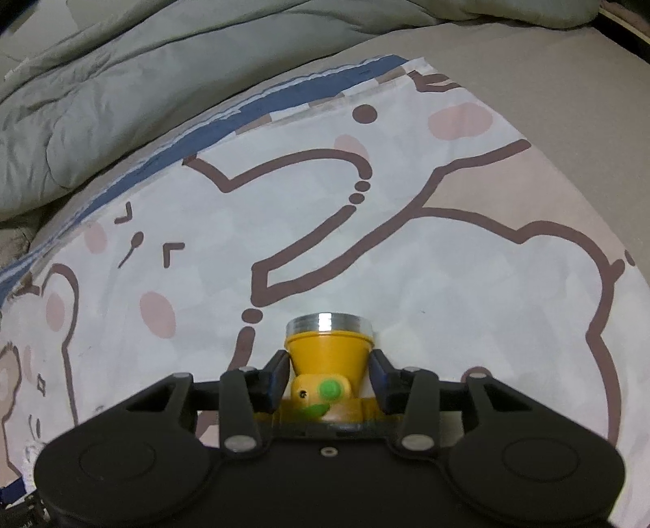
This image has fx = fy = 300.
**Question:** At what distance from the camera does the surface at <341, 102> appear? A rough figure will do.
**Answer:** Roughly 11 inches from the viewpoint.

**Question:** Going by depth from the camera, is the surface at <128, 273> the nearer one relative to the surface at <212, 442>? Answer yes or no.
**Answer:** no

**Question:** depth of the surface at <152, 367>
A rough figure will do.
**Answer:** I'd say 8 inches.

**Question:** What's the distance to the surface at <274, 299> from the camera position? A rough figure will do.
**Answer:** The camera is 8 inches from the surface at <274, 299>.

